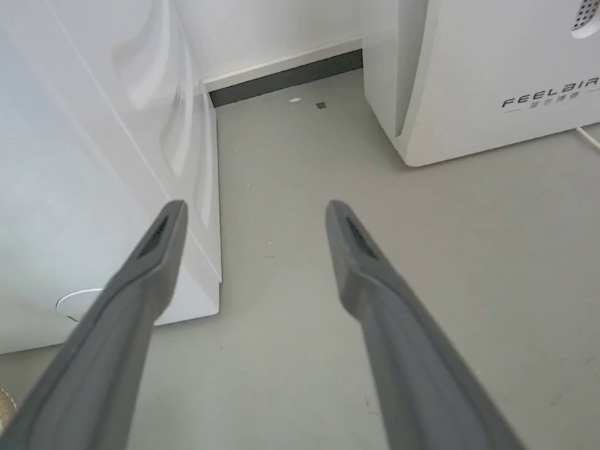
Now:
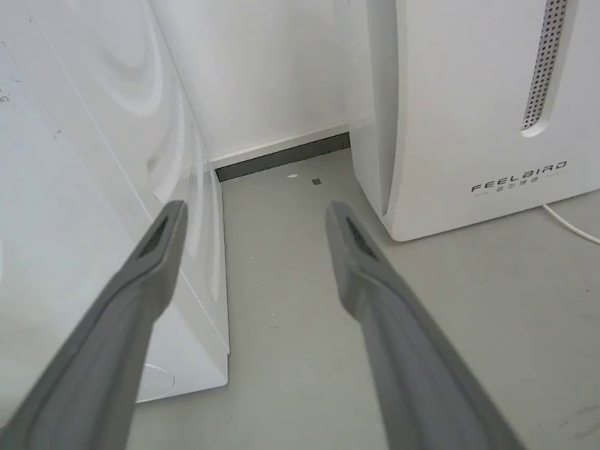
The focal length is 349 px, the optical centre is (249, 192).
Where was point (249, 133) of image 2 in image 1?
[247, 50]
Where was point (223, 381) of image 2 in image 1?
[214, 310]
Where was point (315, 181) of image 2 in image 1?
[320, 105]
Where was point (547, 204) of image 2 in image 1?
[582, 127]
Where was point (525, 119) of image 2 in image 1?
[577, 17]
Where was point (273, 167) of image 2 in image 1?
[274, 92]
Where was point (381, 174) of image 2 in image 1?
[398, 87]
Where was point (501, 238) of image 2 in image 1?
[528, 164]
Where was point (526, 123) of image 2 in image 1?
[577, 22]
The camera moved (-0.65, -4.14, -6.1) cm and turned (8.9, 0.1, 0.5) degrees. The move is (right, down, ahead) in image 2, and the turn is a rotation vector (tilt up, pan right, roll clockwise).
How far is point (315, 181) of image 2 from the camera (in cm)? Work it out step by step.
In image 1: (320, 105)
Lens distortion: small
With the camera's turn undone = (320, 105) rotated by (-8.9, -0.1, -0.5) degrees = (317, 160)
Parallax in y = 160 − 181 = -21 px
Pixels from centre = 160 − 192 = -32 px
Depth = (focal length × move down − pixels from centre × move ahead) / parallax = (349 × (-4.14) − (-32) × (-6.1)) / (-21) = (-1444.86 − 195.2) / (-21) = -1640.06 / (-21) = 78.1 cm
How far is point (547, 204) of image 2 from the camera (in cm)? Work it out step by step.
In image 1: (582, 127)
Lens distortion: too large to triangulate
Depth ≈ 57.2 cm
